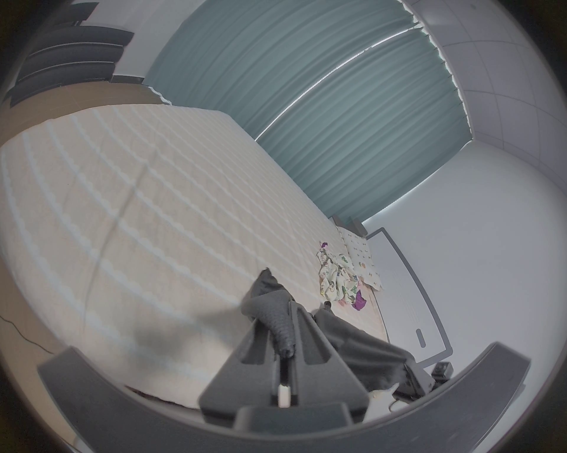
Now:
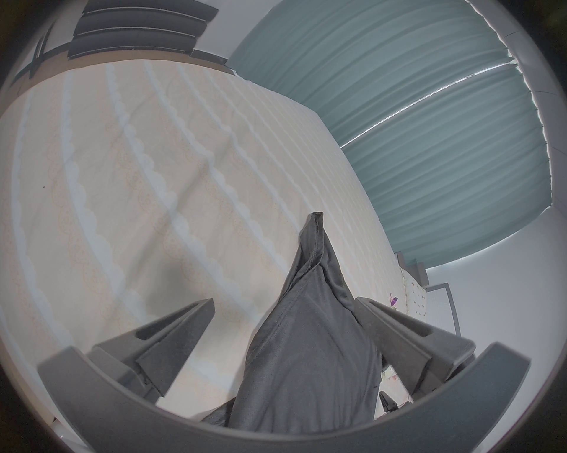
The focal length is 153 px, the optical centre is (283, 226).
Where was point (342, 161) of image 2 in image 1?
[254, 149]
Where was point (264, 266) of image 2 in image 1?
[184, 209]
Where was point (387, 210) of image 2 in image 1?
[311, 182]
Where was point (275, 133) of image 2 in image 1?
[186, 140]
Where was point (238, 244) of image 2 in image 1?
[168, 199]
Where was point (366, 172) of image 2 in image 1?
[285, 155]
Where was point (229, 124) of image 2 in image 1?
[153, 141]
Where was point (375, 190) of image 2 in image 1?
[296, 168]
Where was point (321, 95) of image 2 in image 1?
[232, 96]
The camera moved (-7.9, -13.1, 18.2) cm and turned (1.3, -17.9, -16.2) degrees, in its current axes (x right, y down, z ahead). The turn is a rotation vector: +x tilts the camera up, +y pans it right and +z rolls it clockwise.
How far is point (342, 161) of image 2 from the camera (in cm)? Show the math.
Match in image 1: (254, 149)
Lens distortion: too large to triangulate
Estimated depth: about 81.8 cm
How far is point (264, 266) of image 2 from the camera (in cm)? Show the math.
Match in image 1: (184, 209)
Lens distortion: too large to triangulate
Estimated depth: about 19.0 cm
